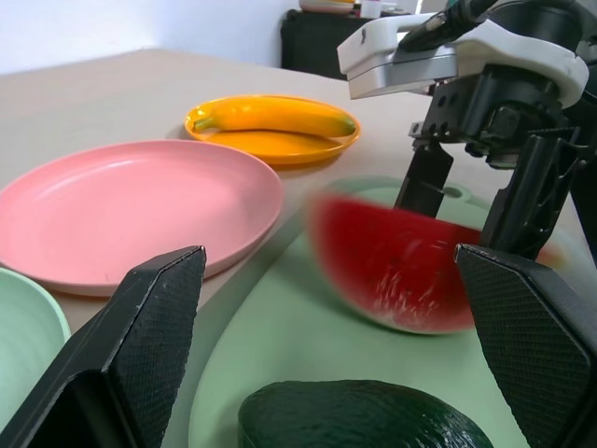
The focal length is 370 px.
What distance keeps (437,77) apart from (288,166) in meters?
0.240

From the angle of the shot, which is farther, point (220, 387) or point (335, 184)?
point (335, 184)

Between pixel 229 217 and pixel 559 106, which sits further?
pixel 229 217

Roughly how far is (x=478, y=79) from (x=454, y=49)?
0.058 feet

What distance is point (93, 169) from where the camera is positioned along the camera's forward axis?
1.099 feet

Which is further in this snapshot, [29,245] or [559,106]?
[29,245]

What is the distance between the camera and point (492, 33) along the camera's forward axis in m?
0.150

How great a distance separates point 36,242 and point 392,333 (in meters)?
0.240

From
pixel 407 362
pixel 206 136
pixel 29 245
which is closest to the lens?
pixel 407 362

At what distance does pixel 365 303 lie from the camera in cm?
20.8

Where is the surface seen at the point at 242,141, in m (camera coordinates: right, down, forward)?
(-0.067, -0.101, 0.441)

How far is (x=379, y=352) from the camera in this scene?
198 millimetres

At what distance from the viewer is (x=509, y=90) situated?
0.159 m

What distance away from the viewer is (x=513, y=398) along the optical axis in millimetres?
75

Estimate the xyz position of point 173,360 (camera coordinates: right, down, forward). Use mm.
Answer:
(-26, 29, 78)

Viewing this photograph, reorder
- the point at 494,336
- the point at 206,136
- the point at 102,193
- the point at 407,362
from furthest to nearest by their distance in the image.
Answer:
the point at 206,136 → the point at 102,193 → the point at 407,362 → the point at 494,336

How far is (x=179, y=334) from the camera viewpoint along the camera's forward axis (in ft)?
0.266

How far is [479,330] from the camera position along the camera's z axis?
0.297 feet

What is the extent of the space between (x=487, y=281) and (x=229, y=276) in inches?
7.01

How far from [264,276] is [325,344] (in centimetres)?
6.2

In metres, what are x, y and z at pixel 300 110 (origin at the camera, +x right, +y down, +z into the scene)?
(0.003, -0.146, 0.465)

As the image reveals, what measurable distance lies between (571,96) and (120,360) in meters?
0.198

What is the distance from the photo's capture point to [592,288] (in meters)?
0.249
